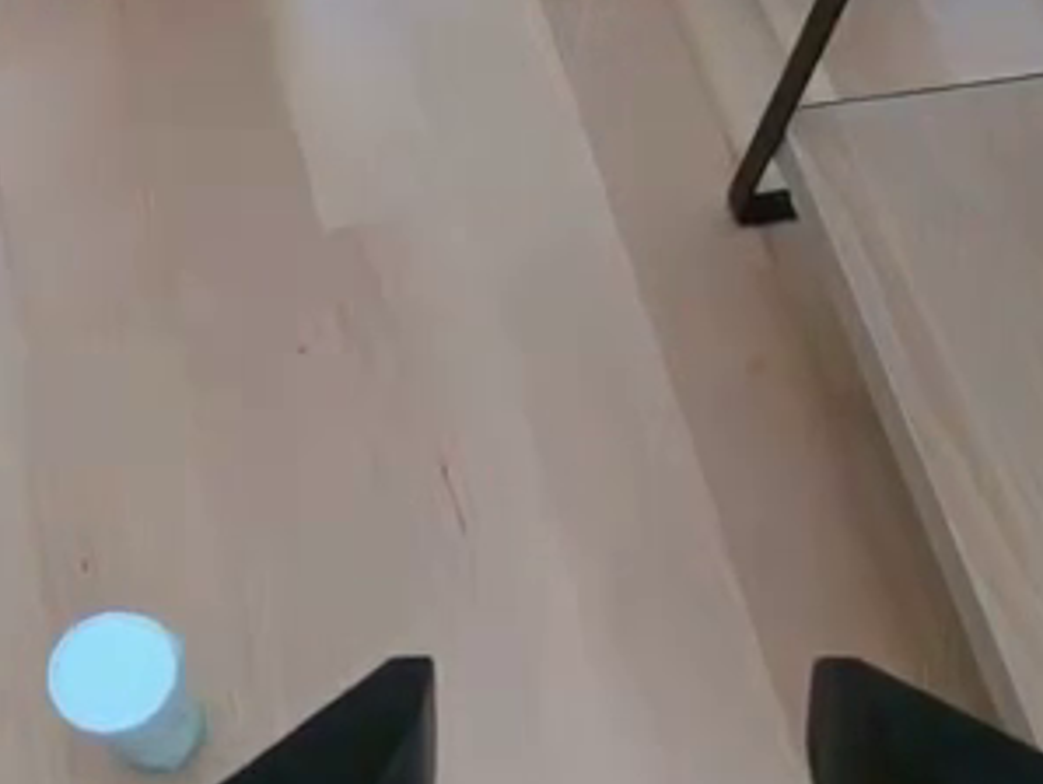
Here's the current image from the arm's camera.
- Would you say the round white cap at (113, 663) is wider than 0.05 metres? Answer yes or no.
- No
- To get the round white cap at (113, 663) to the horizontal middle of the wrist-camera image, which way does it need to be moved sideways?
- Right
